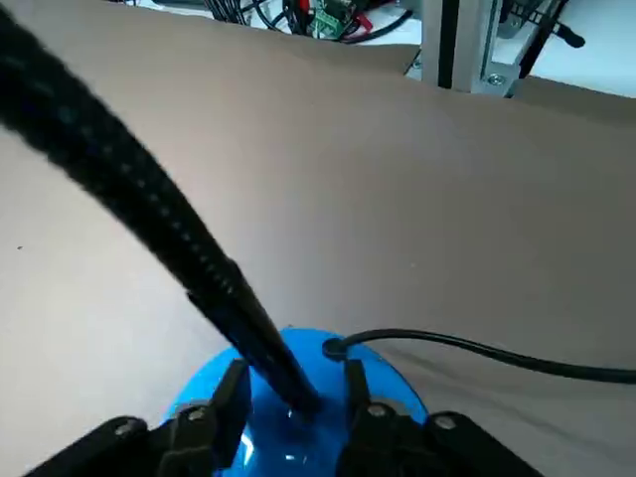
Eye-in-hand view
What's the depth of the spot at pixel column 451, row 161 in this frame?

25.5 centimetres

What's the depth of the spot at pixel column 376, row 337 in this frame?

19.9 centimetres

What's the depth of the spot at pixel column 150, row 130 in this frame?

34.2 centimetres

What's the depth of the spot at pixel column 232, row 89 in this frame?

34.9 centimetres

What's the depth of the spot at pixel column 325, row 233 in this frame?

24.7 centimetres

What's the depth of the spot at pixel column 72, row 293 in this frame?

26.3 centimetres

